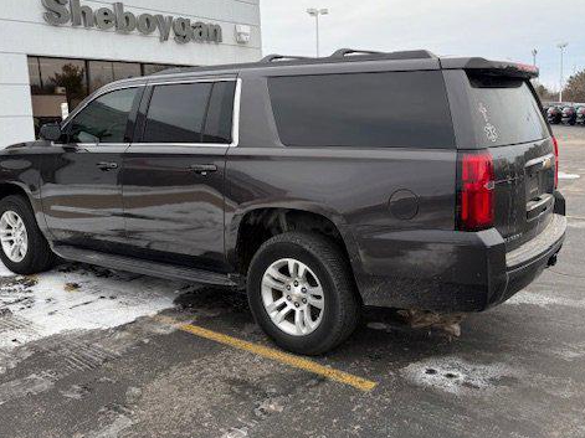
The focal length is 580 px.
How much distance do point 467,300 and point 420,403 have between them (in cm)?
63

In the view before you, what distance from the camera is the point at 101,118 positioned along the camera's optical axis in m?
5.09

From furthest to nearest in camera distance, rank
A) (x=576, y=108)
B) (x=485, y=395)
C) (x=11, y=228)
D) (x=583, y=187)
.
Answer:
1. (x=576, y=108)
2. (x=583, y=187)
3. (x=11, y=228)
4. (x=485, y=395)

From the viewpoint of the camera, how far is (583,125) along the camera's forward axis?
39194 millimetres

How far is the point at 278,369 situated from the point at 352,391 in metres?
0.54

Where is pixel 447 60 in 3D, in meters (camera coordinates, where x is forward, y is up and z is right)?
(3.31, 0.93, 0.90)

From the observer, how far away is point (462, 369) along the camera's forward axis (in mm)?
3668

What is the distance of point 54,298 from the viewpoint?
5.22 metres

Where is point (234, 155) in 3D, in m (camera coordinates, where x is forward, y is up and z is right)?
(4.04, 0.44, -0.41)

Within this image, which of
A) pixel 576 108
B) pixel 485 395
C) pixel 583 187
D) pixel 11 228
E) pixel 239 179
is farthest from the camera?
pixel 576 108

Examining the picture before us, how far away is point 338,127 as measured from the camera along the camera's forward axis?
12.0 feet

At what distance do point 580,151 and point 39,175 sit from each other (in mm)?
19431

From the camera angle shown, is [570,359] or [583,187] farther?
[583,187]

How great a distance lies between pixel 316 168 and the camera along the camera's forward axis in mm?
3625

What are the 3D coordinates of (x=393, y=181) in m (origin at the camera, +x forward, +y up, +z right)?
(3.34, 0.22, 0.59)

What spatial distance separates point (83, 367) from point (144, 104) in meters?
2.13

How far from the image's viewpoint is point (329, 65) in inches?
148

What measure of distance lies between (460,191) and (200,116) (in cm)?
212

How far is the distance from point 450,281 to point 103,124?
331cm

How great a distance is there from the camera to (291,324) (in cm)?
394

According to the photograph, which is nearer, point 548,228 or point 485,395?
point 485,395

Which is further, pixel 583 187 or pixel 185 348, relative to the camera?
pixel 583 187

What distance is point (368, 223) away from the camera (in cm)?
345
